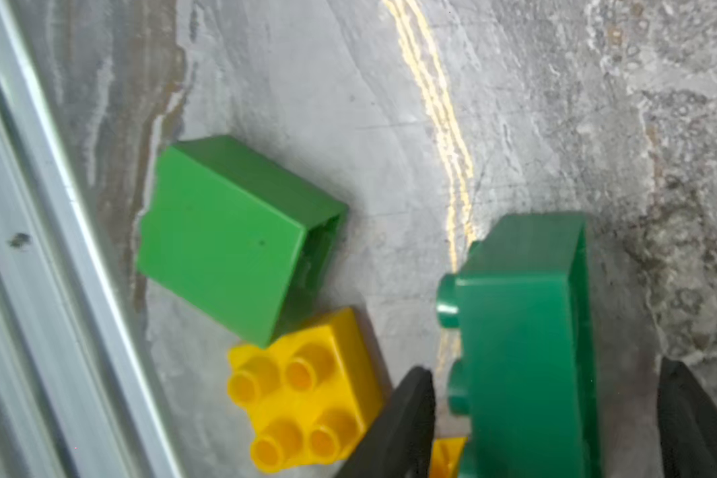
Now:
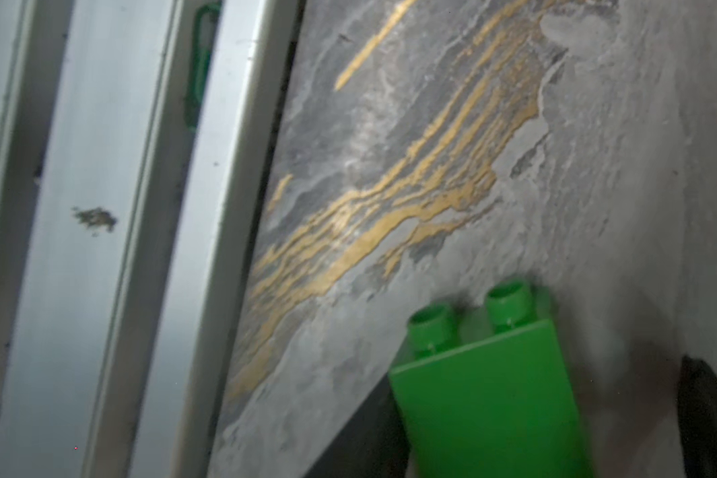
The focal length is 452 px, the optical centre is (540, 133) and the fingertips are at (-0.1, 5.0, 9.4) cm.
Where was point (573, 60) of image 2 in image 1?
out of view
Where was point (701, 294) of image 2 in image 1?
[364, 32]
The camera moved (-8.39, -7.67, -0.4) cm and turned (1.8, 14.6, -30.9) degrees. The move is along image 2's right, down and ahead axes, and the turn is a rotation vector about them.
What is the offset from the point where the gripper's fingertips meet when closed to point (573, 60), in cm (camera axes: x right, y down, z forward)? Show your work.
Match in image 1: out of view, so can't triangulate
Depth: about 9.5 cm
Right of the camera = (x - centre x) * depth / focal length = (573 - 540) * 9.5 / 452 = 0.7 cm
Down from the camera = (y - centre y) * depth / focal length = (60 - 133) * 9.5 / 452 = -1.5 cm
Offset = (right, down, depth) - fingertips = (0.7, -1.5, 9.5) - (-0.1, 5.0, 9.4) = (0.8, -6.5, 0.1) cm
Between the fingers? no
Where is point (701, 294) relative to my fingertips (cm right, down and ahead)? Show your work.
Match in image 1: (364, 32)
Lens distortion: small
Corrected for the turn = (364, 32) rotated by (-1.8, -14.6, 30.9) degrees = (310, -82)
Shift in x = 310 - 701 = -391 px
Pixels from centre = 310 - 540 = -230 px
Depth = (focal length * move right - pixels from centre * move ahead) / shift = (452 * (-8.39) - (-230) * (-0.4)) / (-391) = (-3792.28 - 92) / (-391) = -3884.28 / (-391) = 9.9 cm
Right of the camera: about 3.5 cm
Down from the camera: about 3.3 cm
Offset = (right, down, depth) - fingertips = (3.5, 3.3, 9.9) - (-0.1, 5.0, 9.4) = (3.6, -1.7, 0.5) cm
Between the fingers? maybe
